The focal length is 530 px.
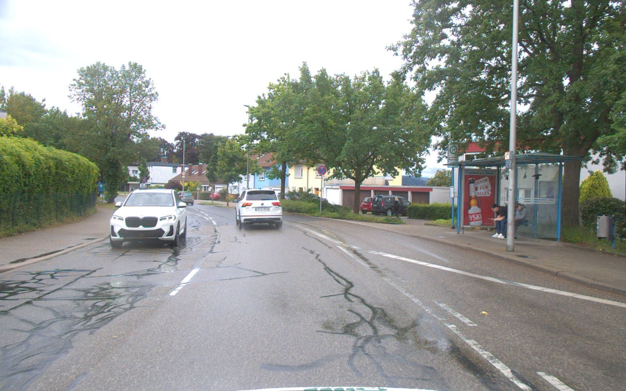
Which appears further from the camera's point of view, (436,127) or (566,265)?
(436,127)

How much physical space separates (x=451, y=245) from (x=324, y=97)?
69.4ft

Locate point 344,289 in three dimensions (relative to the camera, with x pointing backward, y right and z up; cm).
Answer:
(-843, 41, -149)

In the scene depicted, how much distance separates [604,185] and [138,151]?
36.9m

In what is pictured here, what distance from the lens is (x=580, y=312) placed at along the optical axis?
6.73 meters

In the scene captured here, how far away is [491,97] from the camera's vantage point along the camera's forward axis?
1979 cm

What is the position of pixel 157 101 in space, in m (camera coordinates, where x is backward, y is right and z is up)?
(-50.89, -15.55, 8.37)

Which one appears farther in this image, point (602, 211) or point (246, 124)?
point (246, 124)

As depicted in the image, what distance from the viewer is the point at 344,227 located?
22.5 m

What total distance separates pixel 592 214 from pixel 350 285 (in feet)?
34.5

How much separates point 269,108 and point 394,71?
2581 centimetres

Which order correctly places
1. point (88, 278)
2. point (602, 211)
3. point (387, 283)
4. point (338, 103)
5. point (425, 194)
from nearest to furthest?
point (387, 283) < point (88, 278) < point (602, 211) < point (338, 103) < point (425, 194)

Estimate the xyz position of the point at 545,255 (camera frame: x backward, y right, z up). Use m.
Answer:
(-11.82, 5.10, -1.35)

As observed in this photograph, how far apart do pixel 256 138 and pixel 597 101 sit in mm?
32729

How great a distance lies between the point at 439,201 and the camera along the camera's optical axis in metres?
45.5

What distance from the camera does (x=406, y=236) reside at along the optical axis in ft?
58.1

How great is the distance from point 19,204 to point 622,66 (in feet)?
61.1

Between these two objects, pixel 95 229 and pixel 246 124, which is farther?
pixel 246 124

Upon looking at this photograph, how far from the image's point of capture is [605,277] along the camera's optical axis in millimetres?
8854

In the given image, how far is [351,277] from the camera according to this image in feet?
31.0

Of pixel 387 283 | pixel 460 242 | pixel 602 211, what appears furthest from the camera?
pixel 602 211

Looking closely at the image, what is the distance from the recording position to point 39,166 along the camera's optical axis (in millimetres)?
19358

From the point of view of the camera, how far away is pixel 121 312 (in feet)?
23.1
